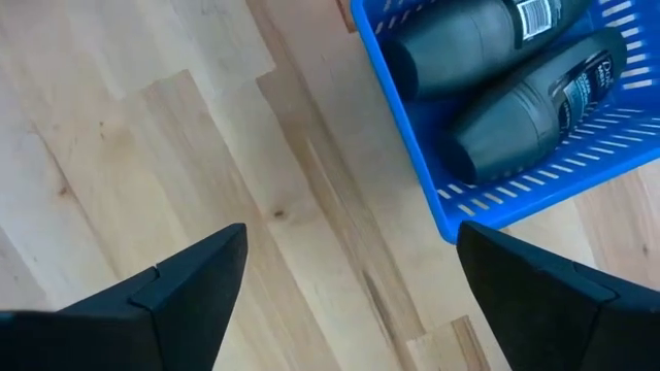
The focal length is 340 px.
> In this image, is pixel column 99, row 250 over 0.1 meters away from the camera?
yes
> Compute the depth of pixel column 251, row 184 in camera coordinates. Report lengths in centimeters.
19.1
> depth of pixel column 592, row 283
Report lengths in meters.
0.068
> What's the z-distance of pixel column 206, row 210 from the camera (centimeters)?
19.2
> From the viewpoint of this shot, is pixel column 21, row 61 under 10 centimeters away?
no
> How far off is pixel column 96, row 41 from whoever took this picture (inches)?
6.9
